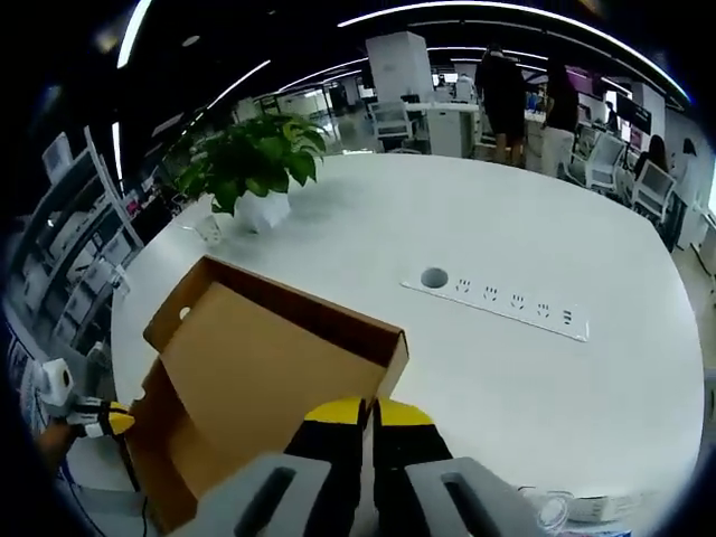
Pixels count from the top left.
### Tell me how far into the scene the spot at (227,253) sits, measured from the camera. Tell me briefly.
Somewhere near 21.2 in.

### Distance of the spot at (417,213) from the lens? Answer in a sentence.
The depth is 19.0 in.

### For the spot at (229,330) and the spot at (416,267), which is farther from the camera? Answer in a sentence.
The spot at (416,267) is the more distant one.

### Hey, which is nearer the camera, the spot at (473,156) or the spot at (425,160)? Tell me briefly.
Should be the spot at (425,160).

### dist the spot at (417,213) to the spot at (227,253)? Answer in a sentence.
My estimate is 19.0 in.

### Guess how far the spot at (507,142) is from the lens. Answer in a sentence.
I'd estimate 70.5 in.

